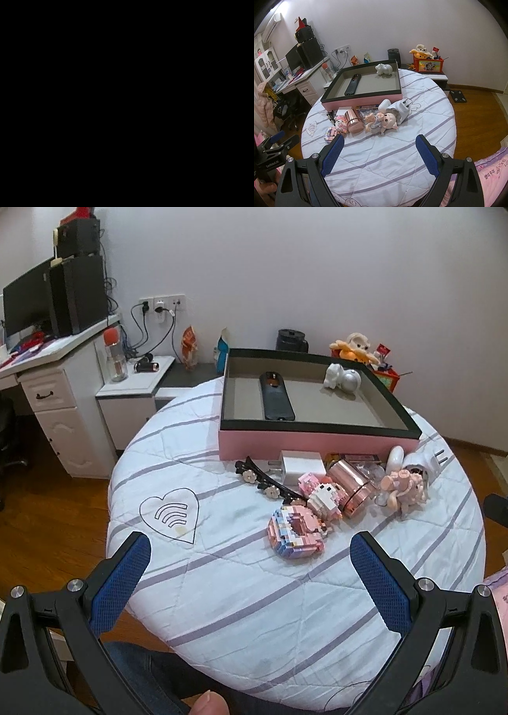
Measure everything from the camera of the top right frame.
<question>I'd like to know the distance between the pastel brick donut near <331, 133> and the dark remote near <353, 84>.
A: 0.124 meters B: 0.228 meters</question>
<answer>B</answer>
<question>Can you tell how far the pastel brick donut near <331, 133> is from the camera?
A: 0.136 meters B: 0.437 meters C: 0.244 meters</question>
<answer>C</answer>
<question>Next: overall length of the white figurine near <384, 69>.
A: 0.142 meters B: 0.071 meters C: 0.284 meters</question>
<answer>B</answer>
